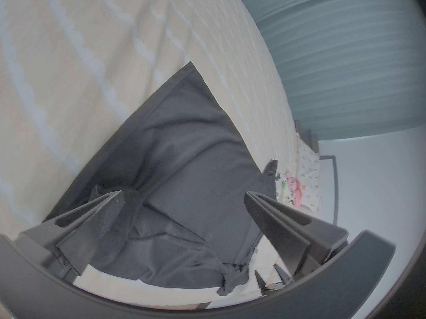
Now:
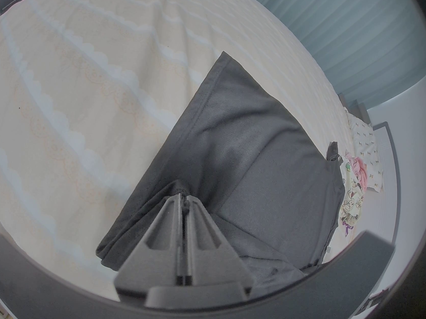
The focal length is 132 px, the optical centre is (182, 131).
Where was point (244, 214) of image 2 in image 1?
[173, 202]
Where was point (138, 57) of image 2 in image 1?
[111, 48]
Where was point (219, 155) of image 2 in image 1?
[159, 150]
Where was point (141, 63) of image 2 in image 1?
[112, 54]
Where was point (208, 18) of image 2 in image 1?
[192, 23]
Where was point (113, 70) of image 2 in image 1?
[86, 55]
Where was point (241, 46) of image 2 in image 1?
[212, 58]
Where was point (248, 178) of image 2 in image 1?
[181, 173]
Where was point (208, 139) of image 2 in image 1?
[153, 135]
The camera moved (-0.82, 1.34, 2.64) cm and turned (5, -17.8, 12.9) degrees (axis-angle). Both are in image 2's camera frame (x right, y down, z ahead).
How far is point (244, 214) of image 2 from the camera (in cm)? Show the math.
In image 1: (173, 202)
Lens distortion: too large to triangulate
Estimated depth ≈ 12.5 cm
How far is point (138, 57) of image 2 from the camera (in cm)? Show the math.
In image 1: (111, 48)
Lens distortion: too large to triangulate
Estimated depth ≈ 13.7 cm
